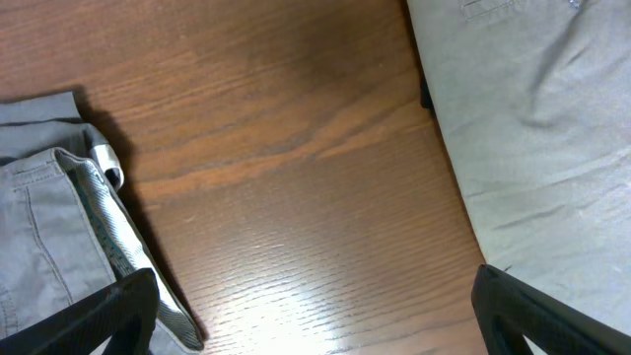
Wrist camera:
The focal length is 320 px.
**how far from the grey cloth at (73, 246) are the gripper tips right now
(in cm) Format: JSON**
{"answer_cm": 27.0}

